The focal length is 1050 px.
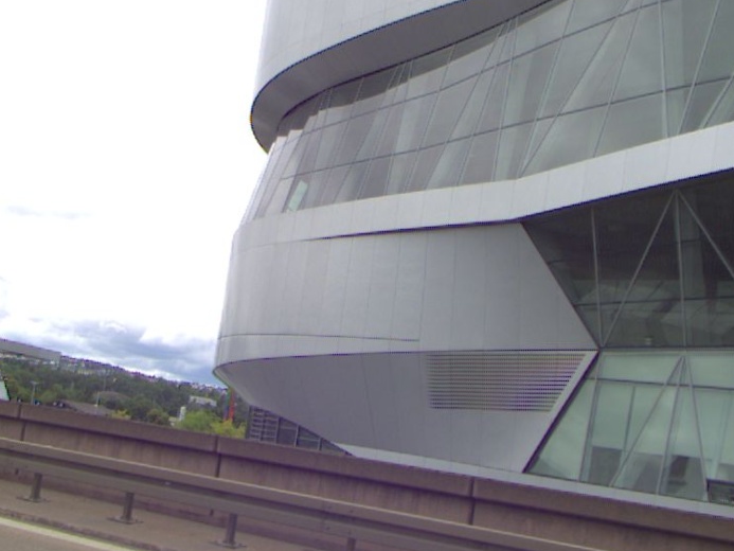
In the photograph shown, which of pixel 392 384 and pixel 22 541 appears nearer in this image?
pixel 22 541

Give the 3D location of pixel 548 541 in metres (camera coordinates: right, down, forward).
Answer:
(1.47, 2.11, 8.64)

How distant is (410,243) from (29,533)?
3516 cm

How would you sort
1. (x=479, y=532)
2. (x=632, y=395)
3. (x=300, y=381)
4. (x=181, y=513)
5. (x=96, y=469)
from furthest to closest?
(x=300, y=381), (x=632, y=395), (x=181, y=513), (x=96, y=469), (x=479, y=532)

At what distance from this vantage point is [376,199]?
45889 millimetres

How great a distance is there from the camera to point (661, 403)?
36.7 meters

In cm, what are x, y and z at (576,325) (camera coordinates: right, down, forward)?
(744, 184, 3882)

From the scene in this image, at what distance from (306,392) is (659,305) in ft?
58.2

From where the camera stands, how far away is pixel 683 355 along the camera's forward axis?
1438 inches

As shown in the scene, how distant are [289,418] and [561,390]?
16328 mm

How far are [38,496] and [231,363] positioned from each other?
42.3 metres

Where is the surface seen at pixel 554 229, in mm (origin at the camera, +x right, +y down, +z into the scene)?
(6642, -1491, 39271)

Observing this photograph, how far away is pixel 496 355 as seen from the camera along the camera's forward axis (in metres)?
40.7

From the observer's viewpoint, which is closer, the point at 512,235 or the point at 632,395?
the point at 632,395

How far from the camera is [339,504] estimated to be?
431 inches

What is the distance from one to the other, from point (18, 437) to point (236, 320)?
4072 cm

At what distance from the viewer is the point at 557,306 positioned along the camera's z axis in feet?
129

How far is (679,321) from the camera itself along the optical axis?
3650 centimetres

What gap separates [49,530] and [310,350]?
123 feet

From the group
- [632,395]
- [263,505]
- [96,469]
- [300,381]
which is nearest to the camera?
[263,505]

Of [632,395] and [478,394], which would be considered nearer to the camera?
[632,395]

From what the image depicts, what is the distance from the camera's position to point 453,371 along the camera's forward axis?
138 feet

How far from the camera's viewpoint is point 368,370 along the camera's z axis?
45093mm
